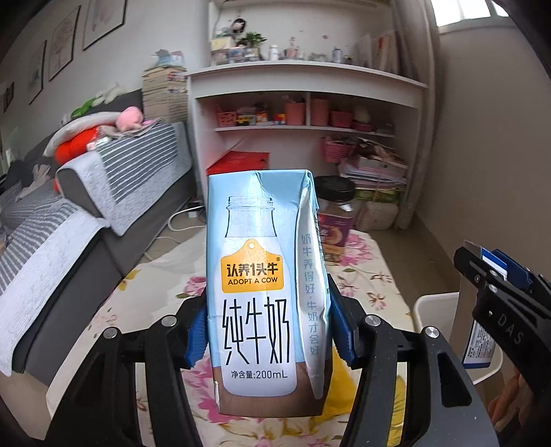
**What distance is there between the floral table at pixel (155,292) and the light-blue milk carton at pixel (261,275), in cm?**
About 39.8 centimeters.

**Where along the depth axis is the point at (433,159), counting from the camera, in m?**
About 0.763 meters.

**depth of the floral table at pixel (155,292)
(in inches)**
About 14.9 inches.

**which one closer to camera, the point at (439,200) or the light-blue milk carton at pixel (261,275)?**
The light-blue milk carton at pixel (261,275).

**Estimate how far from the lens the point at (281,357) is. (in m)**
About 0.074 meters.

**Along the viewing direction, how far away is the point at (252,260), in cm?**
About 8.5 centimeters.

